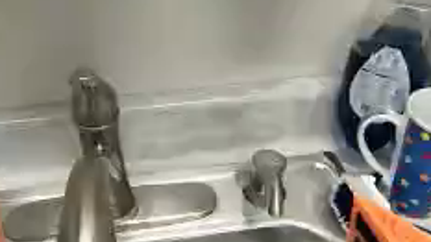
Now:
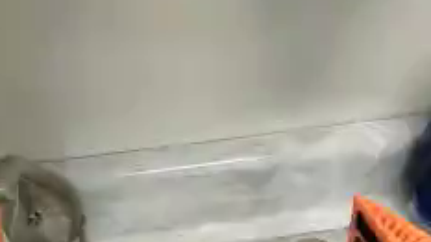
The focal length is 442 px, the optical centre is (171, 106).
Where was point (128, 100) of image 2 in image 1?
[143, 53]
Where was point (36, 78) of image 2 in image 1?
[85, 34]
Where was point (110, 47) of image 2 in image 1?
[133, 13]
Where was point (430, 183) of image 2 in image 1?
[349, 114]
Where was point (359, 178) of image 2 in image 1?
[304, 117]
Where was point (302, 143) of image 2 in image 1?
[262, 88]
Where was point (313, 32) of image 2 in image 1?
[261, 6]
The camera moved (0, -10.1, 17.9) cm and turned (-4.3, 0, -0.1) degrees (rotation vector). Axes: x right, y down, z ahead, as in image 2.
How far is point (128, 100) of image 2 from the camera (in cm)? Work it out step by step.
Same point in image 1: (143, 53)
Lens distortion: small
Without the rotation = (143, 53) rotated by (4.3, 0, 0.1) degrees = (143, 19)
Parallax in y = 19 - 100 = -81 px
Pixels from centre = 19 - 106 = -87 px
Depth = (focal length * move down - pixels from centre * move ahead) / parallax = (442 * (-10.1) - (-87) * 17.9) / (-81) = (-4464.2 - (-1557.3)) / (-81) = -2906.9 / (-81) = 35.9 cm
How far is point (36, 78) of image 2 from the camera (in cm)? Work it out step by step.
Same point in image 1: (85, 34)
Lens distortion: small
Without the rotation = (85, 34) rotated by (4.3, 0, 0.1) degrees = (84, -1)
Parallax in y = -1 - 78 = -79 px
Pixels from centre = -1 - 106 = -107 px
Depth = (focal length * move down - pixels from centre * move ahead) / parallax = (442 * (-10.1) - (-107) * 17.9) / (-79) = (-4464.2 - (-1915.3)) / (-79) = -2548.9 / (-79) = 32.3 cm
